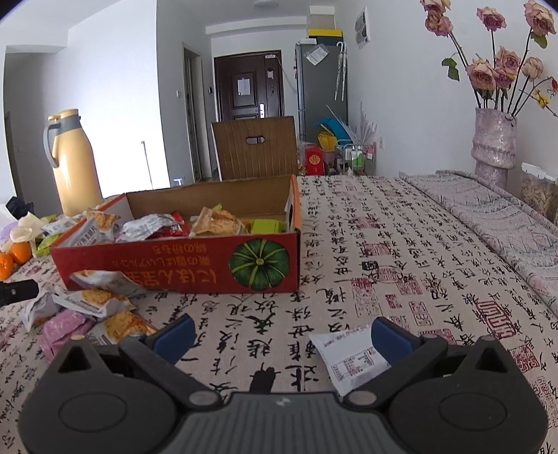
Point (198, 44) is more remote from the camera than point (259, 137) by 7.2 feet.
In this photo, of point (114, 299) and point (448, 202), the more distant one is point (448, 202).
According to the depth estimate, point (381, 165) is 6.2 feet from the camera.
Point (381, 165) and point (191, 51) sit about 10.4 feet from each other.
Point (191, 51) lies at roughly 10.4 feet from the camera.
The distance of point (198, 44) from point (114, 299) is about 14.9 feet.
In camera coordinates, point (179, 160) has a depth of 10.2 feet.
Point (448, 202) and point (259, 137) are 3.1 feet apart.
